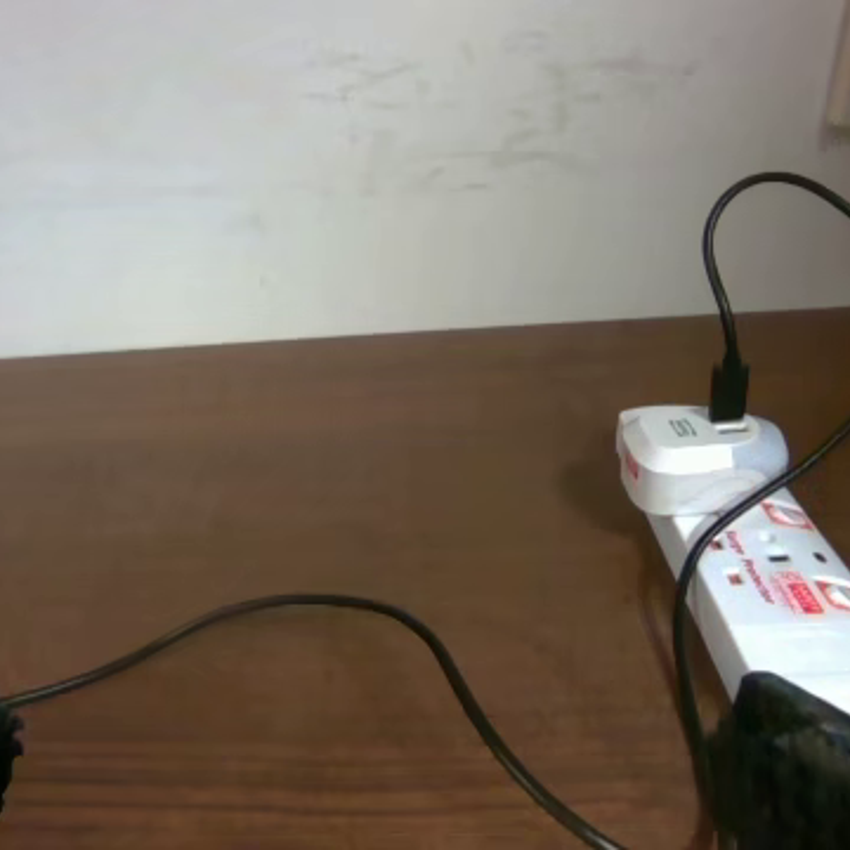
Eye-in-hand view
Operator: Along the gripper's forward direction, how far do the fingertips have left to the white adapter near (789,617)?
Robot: about 16.6 cm
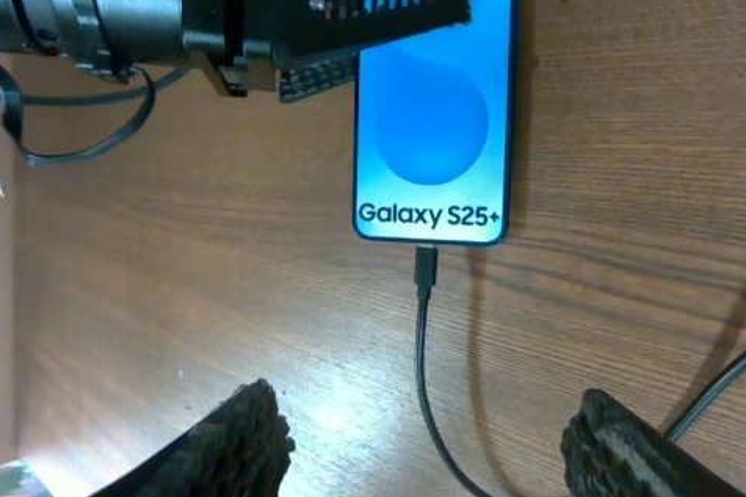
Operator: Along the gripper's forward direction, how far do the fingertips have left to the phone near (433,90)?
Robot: about 17.6 cm
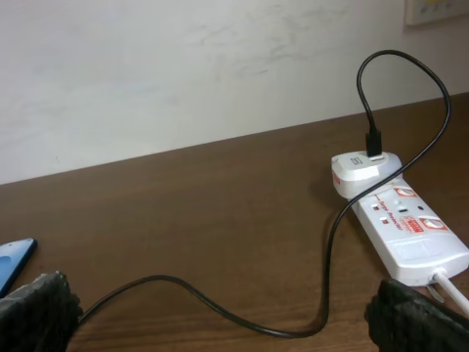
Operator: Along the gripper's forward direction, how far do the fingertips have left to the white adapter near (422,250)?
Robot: about 14.9 cm
